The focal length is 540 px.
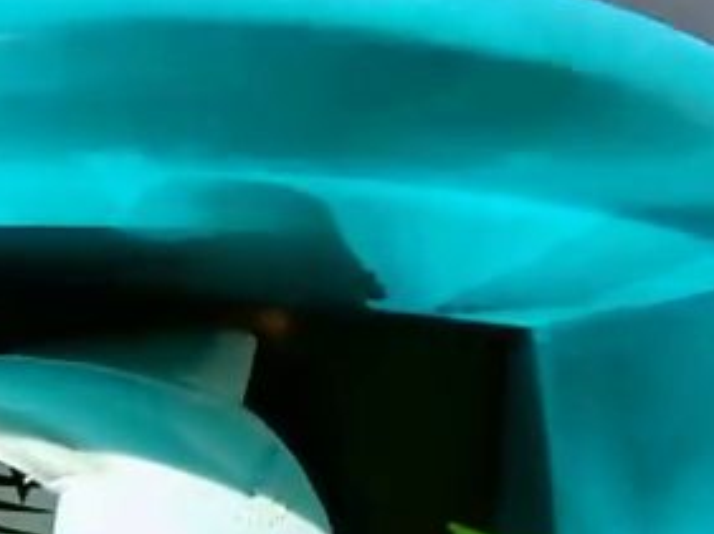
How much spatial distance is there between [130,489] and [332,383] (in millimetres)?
104

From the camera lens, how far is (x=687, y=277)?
0.079 meters

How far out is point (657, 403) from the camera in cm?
9.1

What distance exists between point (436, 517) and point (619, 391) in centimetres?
8.0

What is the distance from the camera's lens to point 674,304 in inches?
3.51

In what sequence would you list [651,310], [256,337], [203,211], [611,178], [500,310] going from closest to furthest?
[611,178], [203,211], [651,310], [500,310], [256,337]

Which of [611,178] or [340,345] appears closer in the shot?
[611,178]

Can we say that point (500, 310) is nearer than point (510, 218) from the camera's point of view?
No

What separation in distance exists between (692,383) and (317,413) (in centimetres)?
10.8

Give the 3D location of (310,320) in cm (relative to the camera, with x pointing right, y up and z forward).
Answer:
(-1.4, -1.6, 16.0)

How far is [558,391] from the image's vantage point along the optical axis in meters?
0.131

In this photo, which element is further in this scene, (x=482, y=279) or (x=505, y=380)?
(x=505, y=380)

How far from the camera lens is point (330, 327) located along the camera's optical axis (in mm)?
160

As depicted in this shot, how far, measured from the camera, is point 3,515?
0.315 ft

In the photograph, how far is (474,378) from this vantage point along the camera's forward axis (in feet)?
0.539

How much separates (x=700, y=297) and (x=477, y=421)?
0.095 meters

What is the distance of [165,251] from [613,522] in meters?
0.109

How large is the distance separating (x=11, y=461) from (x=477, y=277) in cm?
8.6

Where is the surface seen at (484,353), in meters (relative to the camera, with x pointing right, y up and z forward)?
(0.041, -0.027, 0.165)

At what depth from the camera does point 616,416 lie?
10.4cm

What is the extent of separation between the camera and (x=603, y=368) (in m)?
0.112

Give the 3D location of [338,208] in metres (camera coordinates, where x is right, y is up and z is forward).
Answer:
(-0.003, 0.008, 0.074)

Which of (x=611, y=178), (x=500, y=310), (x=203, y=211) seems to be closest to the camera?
(x=611, y=178)
